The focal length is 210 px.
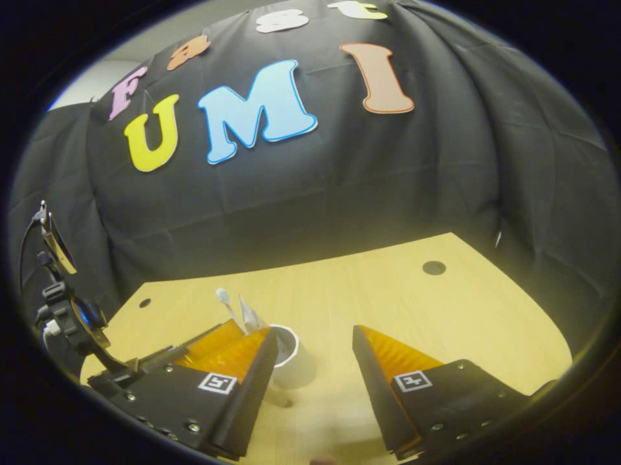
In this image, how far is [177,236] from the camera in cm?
64.4

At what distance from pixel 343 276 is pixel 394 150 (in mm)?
378

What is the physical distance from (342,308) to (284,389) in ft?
0.610

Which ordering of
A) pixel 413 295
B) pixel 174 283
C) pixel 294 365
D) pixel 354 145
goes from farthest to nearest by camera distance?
pixel 174 283 > pixel 354 145 > pixel 413 295 > pixel 294 365

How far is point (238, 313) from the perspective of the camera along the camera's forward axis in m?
0.377

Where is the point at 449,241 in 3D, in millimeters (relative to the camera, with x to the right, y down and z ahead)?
(367, 18, 477)

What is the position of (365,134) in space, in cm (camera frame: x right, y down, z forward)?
(13.3, -28.1, 46.7)

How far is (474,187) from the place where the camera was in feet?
1.588

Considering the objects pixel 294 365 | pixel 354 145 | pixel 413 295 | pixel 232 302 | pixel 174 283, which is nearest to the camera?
pixel 294 365

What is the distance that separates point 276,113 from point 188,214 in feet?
1.422

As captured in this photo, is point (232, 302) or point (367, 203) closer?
point (232, 302)

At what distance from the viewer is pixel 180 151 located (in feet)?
1.745

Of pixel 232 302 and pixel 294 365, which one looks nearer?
pixel 294 365

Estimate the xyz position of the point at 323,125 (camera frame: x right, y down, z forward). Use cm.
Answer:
(3.2, -30.1, 46.5)

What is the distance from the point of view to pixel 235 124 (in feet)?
1.600

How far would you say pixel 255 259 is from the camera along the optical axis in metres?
0.625

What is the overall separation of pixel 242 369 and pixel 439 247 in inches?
20.76

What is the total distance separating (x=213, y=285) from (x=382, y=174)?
21.53 inches

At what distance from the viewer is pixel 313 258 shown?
1.959 ft

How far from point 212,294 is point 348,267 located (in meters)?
0.338

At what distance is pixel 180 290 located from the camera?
0.505 metres

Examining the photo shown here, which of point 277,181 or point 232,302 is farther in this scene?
point 277,181

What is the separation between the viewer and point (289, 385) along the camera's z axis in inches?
7.58
